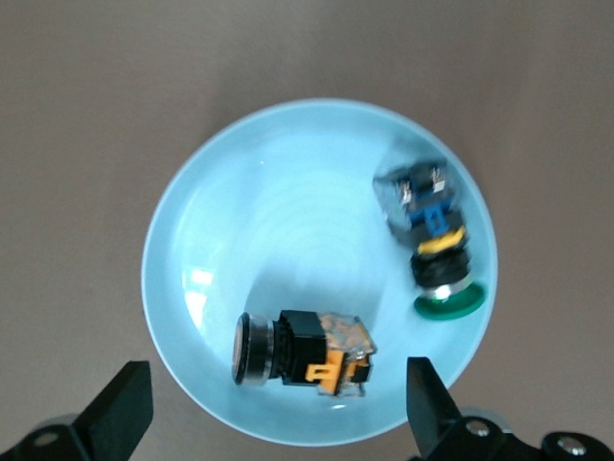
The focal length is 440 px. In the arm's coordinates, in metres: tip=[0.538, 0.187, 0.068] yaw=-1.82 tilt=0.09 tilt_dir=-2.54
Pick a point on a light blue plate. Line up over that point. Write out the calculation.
Light blue plate: at (268, 225)
Where the gripper would land: (280, 296)
Offset right in the picture ≈ -0.005 m
Offset up in the picture ≈ 0.040 m
Picture right, in the arm's axes = (cos(yaw), sin(yaw)) = (cos(-1.82), sin(-1.82)) = (-0.247, -0.969)
Picture up, in the arm's axes = (-sin(yaw), cos(yaw)) = (0.969, -0.247)
Move = offset right × picture right + offset up × picture up = -0.005 × (-0.247, -0.969) + 0.040 × (0.969, -0.247) = (0.040, -0.005) m
Target = tip + move = (0.538, 0.187) + (0.040, -0.005) = (0.578, 0.182) m
Distance to move = √(0.040² + (-0.005)²) = 0.040 m
Lined up before the move (within 0.02 m)? 0.040 ≥ 0.02, so no
